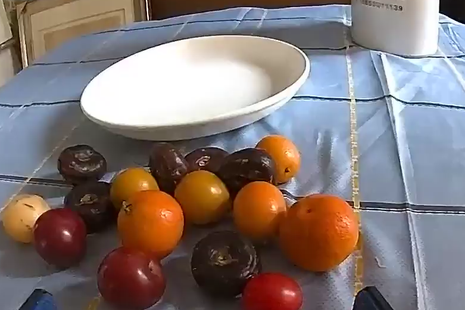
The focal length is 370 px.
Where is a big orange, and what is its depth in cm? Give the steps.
Position in the image: (318, 232)
Edges: (287, 258), (350, 205)
Size in the image = √((350 - 287)² + (258 - 205)²) = 82 px
Actual size ≈ 4.7 cm
Depth = focal length × actual size / size in the image = 370 × 4.7 / 82 = 21.2 cm
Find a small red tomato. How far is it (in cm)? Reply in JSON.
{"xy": [272, 298], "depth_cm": 18.1}
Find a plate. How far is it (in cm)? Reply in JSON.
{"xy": [196, 86], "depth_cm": 43.4}
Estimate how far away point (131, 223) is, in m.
0.223
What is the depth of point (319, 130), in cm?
33.0
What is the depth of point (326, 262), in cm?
19.7
